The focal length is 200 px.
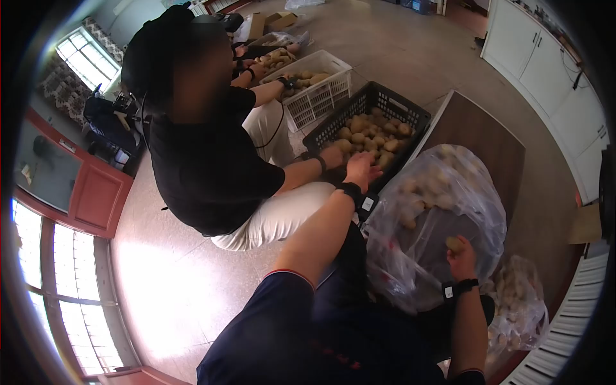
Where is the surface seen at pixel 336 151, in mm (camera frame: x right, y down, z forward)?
(81, -164, 721)

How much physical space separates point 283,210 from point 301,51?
174.1 centimetres

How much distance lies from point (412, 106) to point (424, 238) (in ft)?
1.986

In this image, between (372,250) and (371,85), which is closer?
(372,250)

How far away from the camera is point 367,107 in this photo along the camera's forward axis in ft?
3.355

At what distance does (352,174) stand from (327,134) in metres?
0.476

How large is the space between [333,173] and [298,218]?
239 mm

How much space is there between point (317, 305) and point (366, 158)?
38.7 cm

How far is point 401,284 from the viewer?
48.6cm

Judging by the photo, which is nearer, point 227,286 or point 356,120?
point 356,120

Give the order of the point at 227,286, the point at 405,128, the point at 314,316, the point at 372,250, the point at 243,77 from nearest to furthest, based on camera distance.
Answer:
1. the point at 314,316
2. the point at 372,250
3. the point at 243,77
4. the point at 405,128
5. the point at 227,286

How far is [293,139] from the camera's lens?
120.2 cm

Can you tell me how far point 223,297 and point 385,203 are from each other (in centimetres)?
106.6

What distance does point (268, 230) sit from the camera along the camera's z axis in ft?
2.014

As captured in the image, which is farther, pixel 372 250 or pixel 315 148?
pixel 315 148

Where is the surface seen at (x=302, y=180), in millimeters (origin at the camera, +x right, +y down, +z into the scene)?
(-38, -48, 597)

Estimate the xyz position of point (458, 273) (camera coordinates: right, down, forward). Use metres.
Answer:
(0.401, 0.218, 0.410)

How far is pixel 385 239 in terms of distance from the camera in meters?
0.573

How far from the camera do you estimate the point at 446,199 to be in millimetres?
580

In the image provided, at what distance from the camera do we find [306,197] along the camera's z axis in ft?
1.886

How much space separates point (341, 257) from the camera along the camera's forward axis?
438 mm

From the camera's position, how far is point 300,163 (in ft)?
1.939

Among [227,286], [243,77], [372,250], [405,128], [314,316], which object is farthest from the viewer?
[227,286]
